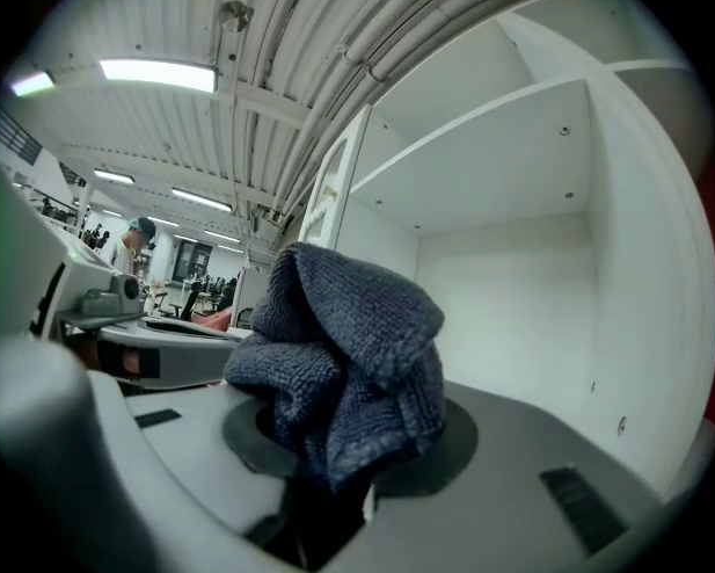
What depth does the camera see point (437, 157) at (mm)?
~190mm.
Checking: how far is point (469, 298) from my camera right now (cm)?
~32.6cm.
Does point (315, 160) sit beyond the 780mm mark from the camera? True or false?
True.
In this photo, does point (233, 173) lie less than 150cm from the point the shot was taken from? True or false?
False.
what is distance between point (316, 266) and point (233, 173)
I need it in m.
~3.207m.
